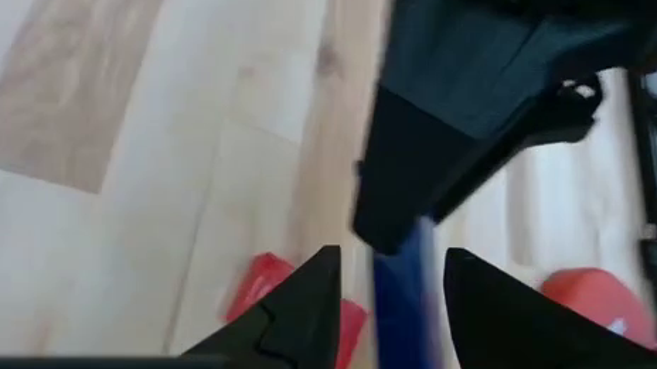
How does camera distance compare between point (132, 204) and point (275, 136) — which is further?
point (275, 136)

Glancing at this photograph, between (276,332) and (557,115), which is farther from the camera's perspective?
(557,115)

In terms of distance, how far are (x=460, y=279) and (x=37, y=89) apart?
0.18 metres

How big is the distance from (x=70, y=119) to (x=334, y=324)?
0.16 metres

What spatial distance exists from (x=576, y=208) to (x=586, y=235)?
2.5cm

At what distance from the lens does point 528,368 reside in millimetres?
64

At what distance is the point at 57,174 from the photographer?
0.615 ft

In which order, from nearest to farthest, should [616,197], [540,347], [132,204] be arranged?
[540,347] → [132,204] → [616,197]

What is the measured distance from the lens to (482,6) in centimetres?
10.3

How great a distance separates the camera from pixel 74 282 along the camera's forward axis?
18.1cm

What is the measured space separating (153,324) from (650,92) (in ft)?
1.85

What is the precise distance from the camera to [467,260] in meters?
0.09

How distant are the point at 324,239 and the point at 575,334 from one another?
7.40 inches

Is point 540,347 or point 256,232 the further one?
point 256,232

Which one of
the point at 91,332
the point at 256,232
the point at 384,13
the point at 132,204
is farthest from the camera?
the point at 384,13

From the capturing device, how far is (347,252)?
0.829ft

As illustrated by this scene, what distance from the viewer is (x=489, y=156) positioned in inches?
5.69

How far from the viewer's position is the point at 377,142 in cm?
11.1

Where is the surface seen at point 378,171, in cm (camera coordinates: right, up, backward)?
(1.2, 0.3, -11.2)

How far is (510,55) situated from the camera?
0.325 ft

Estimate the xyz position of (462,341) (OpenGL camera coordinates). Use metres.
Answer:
(0.027, -0.032, -0.091)

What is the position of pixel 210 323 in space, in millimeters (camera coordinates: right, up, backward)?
(-52, -61, -204)
